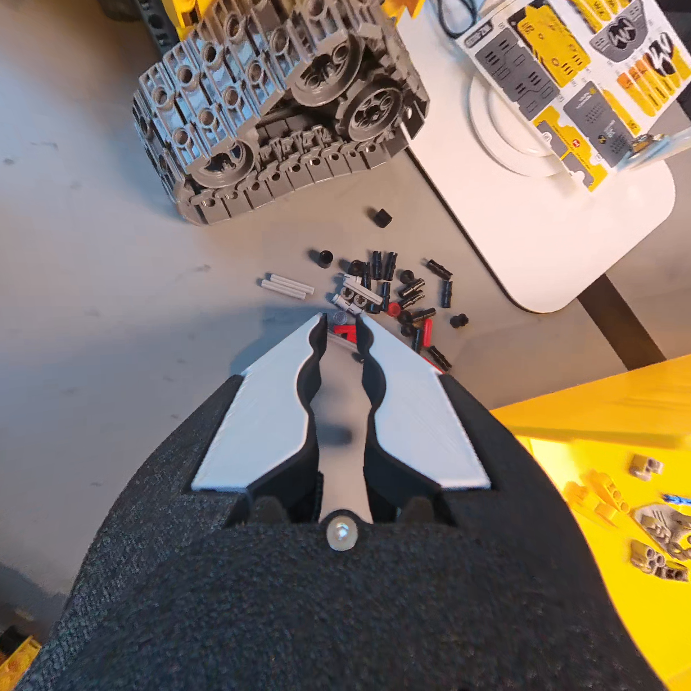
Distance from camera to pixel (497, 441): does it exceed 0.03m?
Yes
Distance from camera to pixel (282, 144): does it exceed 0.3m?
No
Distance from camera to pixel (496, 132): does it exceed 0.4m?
No
